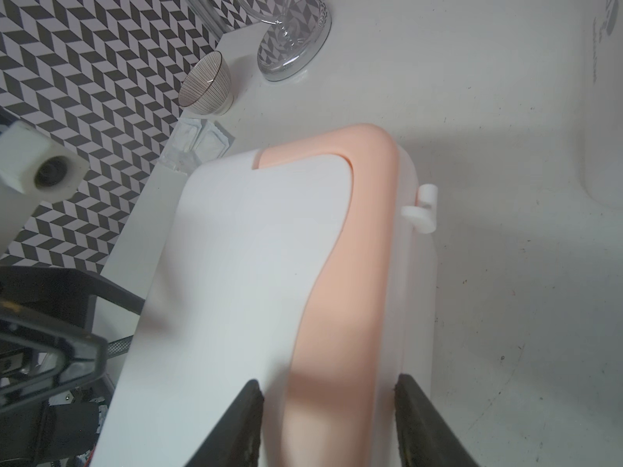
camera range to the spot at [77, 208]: 538 mm
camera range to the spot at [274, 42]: 485 mm
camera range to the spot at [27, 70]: 453 mm
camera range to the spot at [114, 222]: 591 mm
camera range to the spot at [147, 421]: 112 mm
